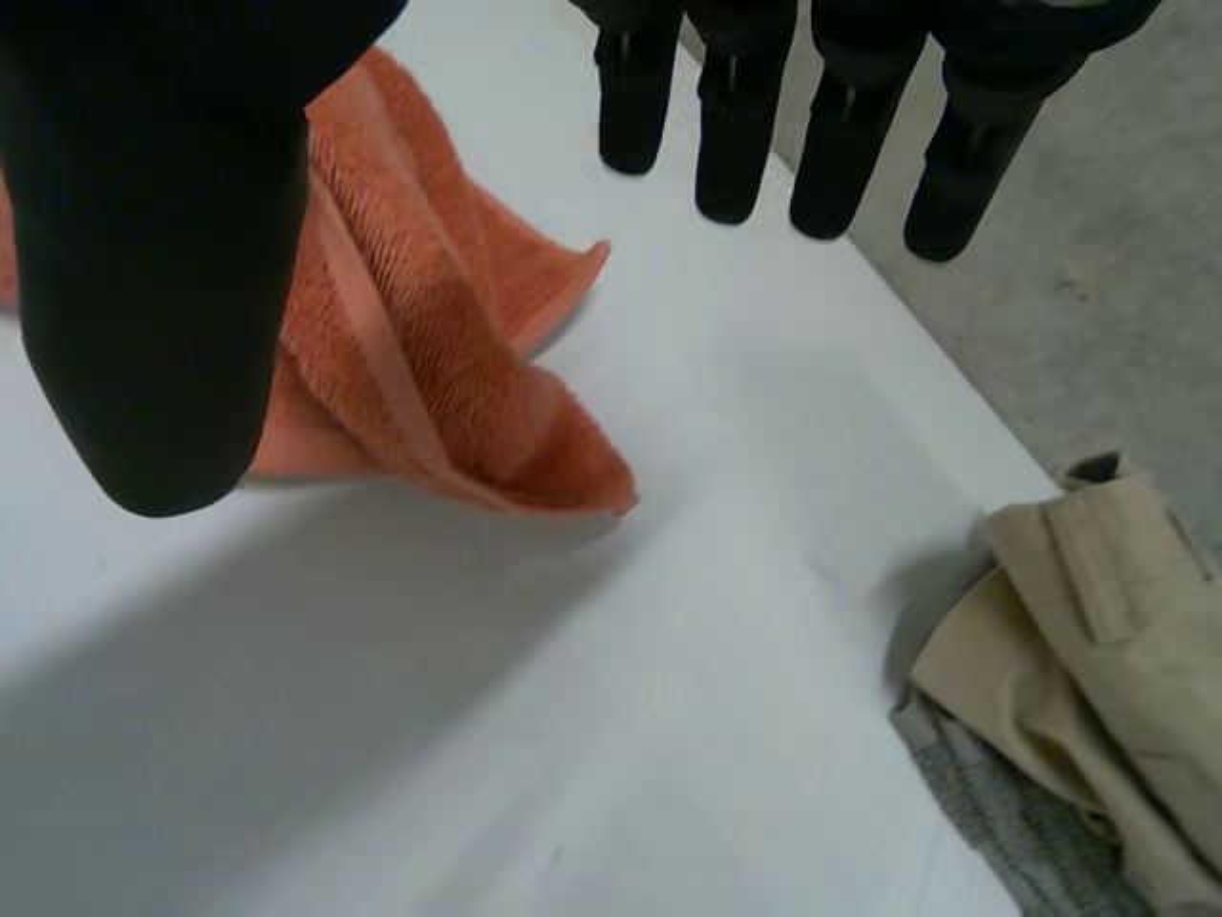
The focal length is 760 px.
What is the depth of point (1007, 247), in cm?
62.5
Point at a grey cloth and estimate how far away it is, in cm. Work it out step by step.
Pixel: (993, 805)
Edge pixels: (971, 850), (1047, 791)
Size in the image = sqrt((1047 - 971)**2 + (850 - 791)**2) = 96 px
Real size ~ 4.4 cm
Depth = focal length * real size / size in the image = 760 * 4.4 / 96 = 34.8 cm
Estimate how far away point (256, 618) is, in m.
0.212
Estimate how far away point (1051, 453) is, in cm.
66.9
